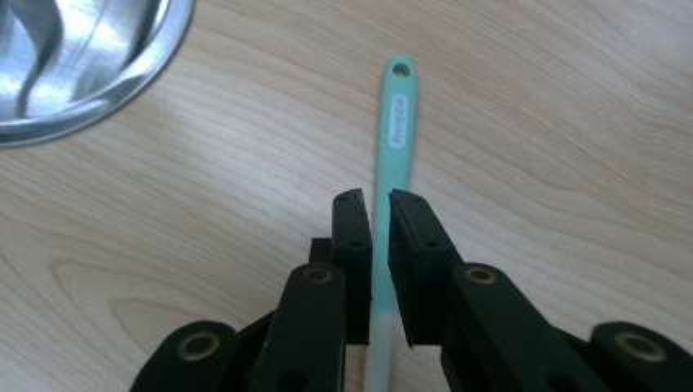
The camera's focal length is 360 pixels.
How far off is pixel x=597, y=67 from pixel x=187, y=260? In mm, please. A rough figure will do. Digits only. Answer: 203
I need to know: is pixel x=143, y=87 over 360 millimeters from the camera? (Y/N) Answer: N.
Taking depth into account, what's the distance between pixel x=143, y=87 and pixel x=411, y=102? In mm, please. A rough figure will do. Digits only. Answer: 116
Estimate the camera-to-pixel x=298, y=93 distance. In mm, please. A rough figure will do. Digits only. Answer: 157
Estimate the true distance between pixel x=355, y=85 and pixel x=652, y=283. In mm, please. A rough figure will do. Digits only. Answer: 151
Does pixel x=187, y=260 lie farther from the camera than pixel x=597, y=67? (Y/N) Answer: N.
